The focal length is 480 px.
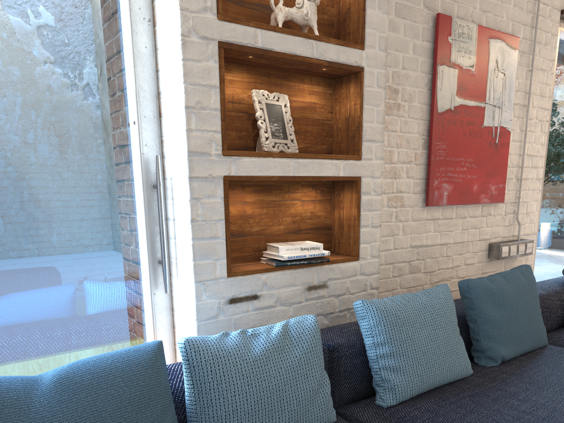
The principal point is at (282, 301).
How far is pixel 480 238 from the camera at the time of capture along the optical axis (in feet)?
9.87

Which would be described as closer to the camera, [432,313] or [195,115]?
[195,115]

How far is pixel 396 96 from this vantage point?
7.80ft

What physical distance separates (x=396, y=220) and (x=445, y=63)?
0.84m

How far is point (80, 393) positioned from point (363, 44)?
1.72 metres

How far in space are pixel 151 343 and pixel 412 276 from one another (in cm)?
175

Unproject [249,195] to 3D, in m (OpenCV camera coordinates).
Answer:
(-0.13, -0.44, 2.00)

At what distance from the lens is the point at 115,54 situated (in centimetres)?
170

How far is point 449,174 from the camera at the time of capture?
267 centimetres

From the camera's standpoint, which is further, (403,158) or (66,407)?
(403,158)

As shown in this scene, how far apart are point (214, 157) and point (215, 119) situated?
0.41 ft

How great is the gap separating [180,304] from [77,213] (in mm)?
491

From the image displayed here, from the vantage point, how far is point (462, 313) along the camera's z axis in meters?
2.30

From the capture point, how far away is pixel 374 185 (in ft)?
7.09

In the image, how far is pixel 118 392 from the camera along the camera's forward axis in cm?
124

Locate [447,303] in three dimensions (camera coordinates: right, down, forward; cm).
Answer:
(69, 1, 199)

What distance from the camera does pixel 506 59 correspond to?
278 centimetres

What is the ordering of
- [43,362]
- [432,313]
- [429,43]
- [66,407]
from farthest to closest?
[429,43] > [432,313] > [43,362] > [66,407]

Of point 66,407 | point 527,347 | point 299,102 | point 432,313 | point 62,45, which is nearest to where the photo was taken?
point 66,407

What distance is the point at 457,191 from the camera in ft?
8.99

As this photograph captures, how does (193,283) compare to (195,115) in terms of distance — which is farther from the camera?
(193,283)

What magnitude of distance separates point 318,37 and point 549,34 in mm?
2076

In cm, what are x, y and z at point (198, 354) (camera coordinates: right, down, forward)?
(-24, 16, 140)
